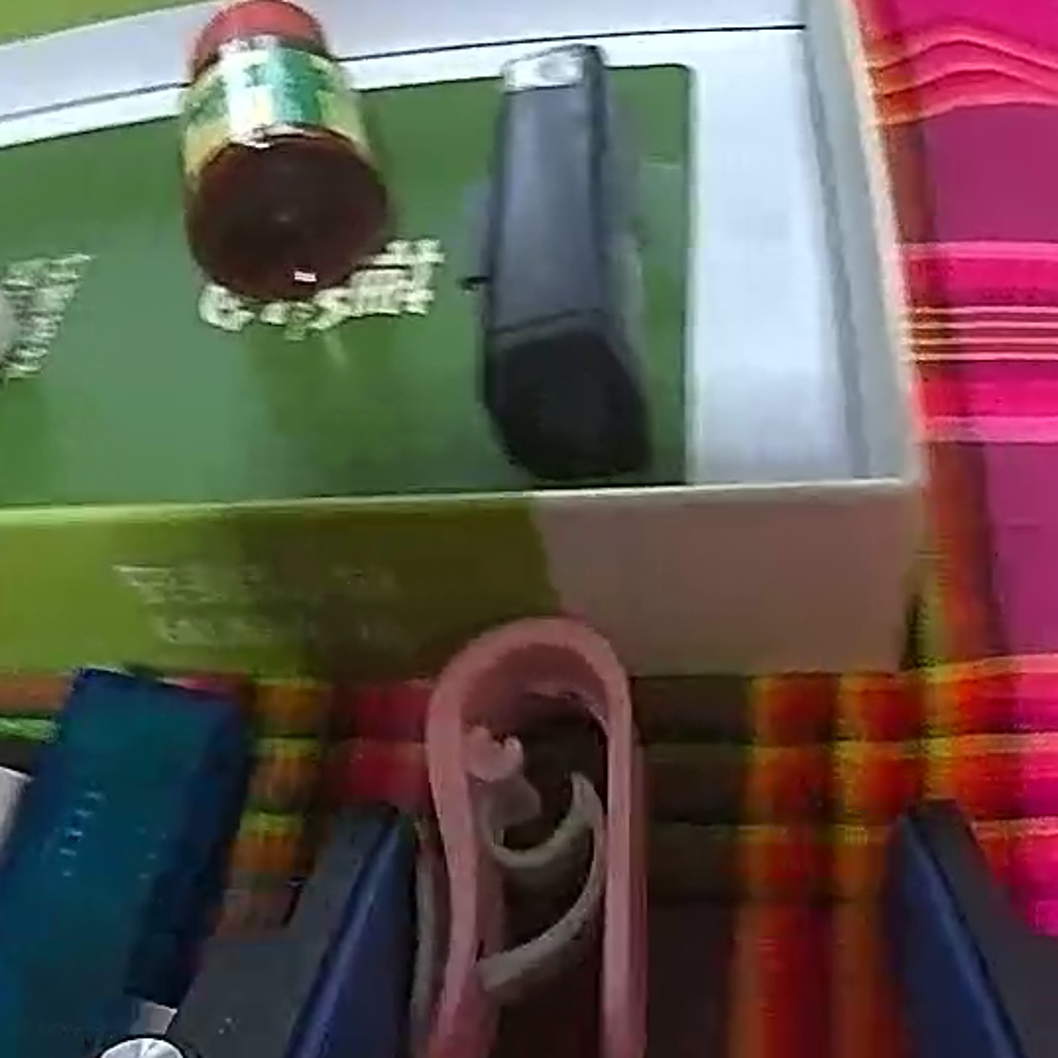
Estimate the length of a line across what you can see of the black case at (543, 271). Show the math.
Real span ≈ 1.9 cm
Edges: (478, 280), (632, 261)
Span in pixels = √((632 − 478)² + (280 − 261)²) = 155 px
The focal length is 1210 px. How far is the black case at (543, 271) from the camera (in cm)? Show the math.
Distance = focal length × real span / span in pixels = 1210 × 1.9 / 155 = 14.8 cm
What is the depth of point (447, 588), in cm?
12.6
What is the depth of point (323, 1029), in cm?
8.3
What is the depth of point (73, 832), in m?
0.122
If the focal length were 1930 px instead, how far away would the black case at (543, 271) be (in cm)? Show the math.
Distance = focal length × real span / span in pixels = 1930 × 1.9 / 155 = 23.7 cm
